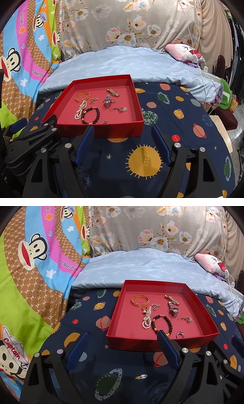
1. How far is the floral pillow near 129,22 from me, looking through this camera (centimetres)? Answer in JSON.
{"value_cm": 75.2}
2. From this vantage point, how far off is the gold cuff near 82,96 (centimetres)? Answer in JSON.
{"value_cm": 33.4}
3. distance from the surface at 54,68 to the surface at 80,57 (centimetres)? Answer in JSON.
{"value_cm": 35.0}
4. How far does the red tray near 116,133 lie from the point of view of this shot (centimetres)? Answer in JSON.
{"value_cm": 18.0}
5. Where along the depth axis is the earring near 120,109, counting from the camera (centimetres)? Answer in JSON.
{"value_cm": 26.8}
6. What distance is the pink plush near 183,52 from the camera at (centimetres)? Answer in JSON.
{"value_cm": 66.9}
7. Find the distance between the pink plush near 183,52 and the gold cuff near 82,96. (Unit: centimetres) Answer in JSON.
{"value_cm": 92.7}
